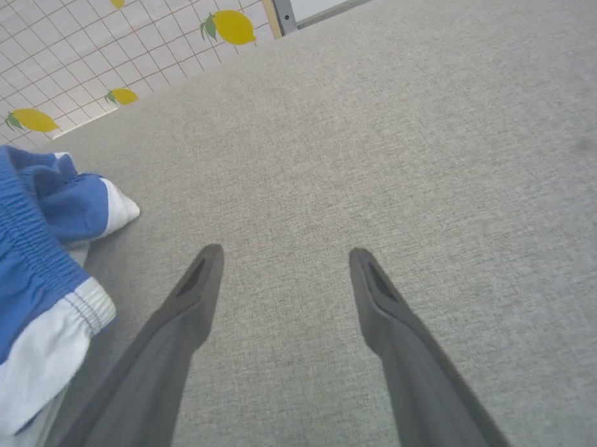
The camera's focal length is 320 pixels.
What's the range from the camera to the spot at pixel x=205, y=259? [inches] 3.8in
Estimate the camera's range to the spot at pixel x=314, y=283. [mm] 162mm
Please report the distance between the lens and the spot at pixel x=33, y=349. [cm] 13.4cm
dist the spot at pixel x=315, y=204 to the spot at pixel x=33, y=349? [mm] 157mm
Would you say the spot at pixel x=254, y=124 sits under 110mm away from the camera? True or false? false
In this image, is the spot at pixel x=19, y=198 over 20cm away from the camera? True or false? false
